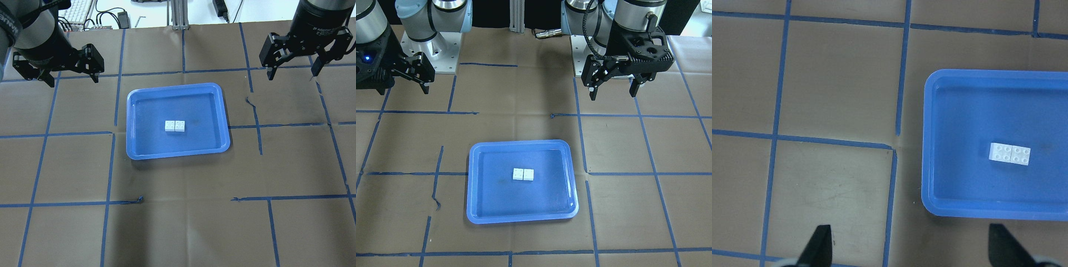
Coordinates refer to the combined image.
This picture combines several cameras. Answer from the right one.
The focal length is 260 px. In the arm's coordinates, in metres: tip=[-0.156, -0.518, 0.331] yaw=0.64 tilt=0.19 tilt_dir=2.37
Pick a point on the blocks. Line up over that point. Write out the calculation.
Blocks: pixel (1011, 155)
Where the gripper would land: (905, 176)
Error right in the image ≈ 0.194 m
Error up in the image ≈ 0.039 m
Image right, in the arm's axes = (cos(yaw), sin(yaw)) = (cos(0.64), sin(0.64)) = (0.802, 0.597)
Image up, in the arm's axes = (-sin(yaw), cos(yaw)) = (-0.597, 0.802)
Move = error right × image right + error up × image up = 0.194 × (0.802, 0.597) + 0.039 × (-0.597, 0.802) = (0.132, 0.147) m
New position = tip + move = (-0.156, -0.518) + (0.132, 0.147) = (-0.024, -0.371) m
Length of the move = √(0.132² + 0.147²) = 0.198 m
Lined up before the move (within 0.02 m)? 0.198 ≥ 0.02, so no
